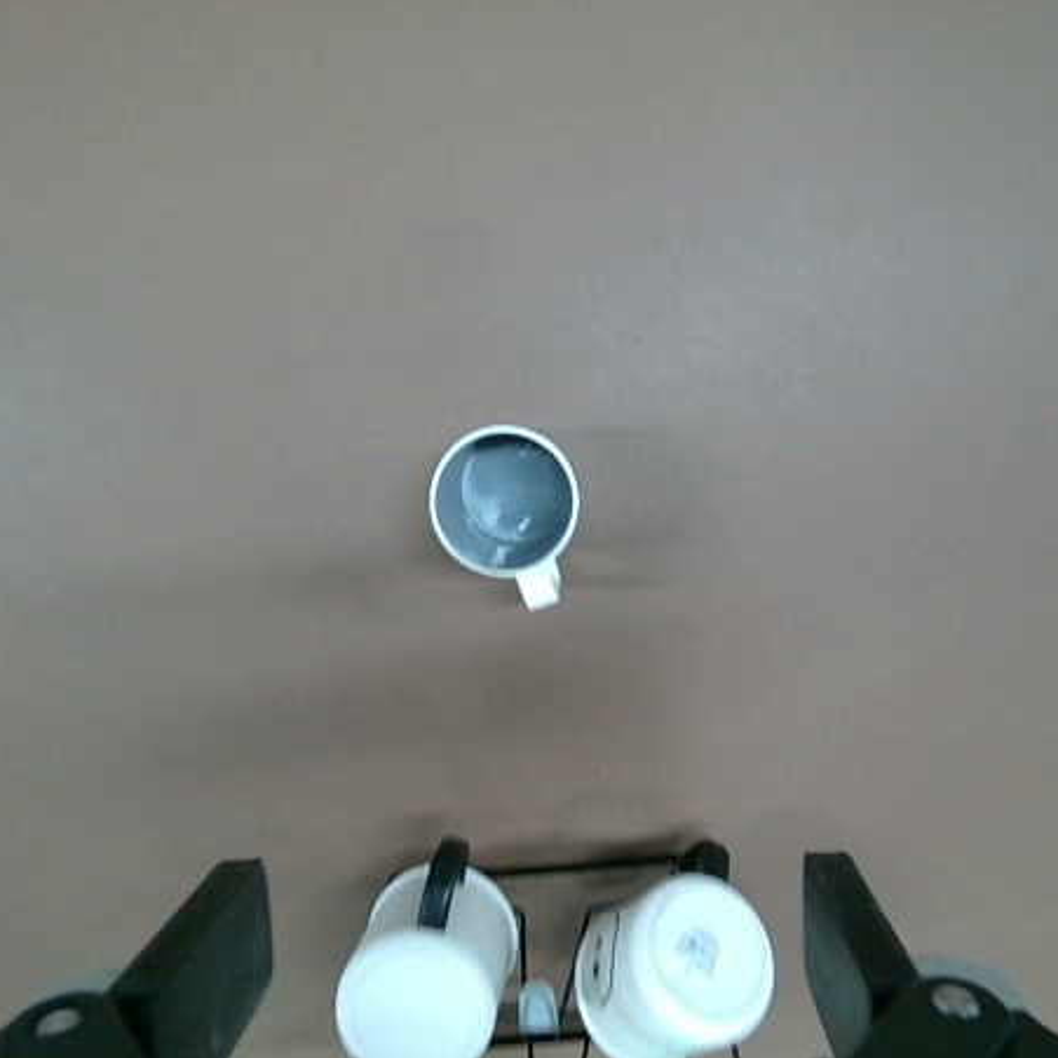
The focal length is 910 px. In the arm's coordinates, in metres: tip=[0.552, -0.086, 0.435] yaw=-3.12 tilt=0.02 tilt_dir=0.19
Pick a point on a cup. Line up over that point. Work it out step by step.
Cup: at (428, 972)
Where the gripper would land: (588, 552)
Gap right in the image ≈ -0.084 m
Gap up in the image ≈ -0.206 m
Image right, in the arm's axes = (cos(yaw), sin(yaw)) = (cos(-3.12), sin(-3.12)) = (-1.000, -0.022)
Image up, in the arm's axes = (-sin(yaw), cos(yaw)) = (0.022, -1.000)
Move = gap right × image right + gap up × image up = -0.084 × (-1.000, -0.022) + (-0.206) × (0.022, -1.000) = (0.079, 0.208) m
Target = tip + move = (0.552, -0.086) + (0.079, 0.208) = (0.631, 0.122) m
Length of the move = √(0.079² + 0.208²) = 0.222 m
Lined up to begin with (within 0.02 m)? 0.222 ≥ 0.02, so no
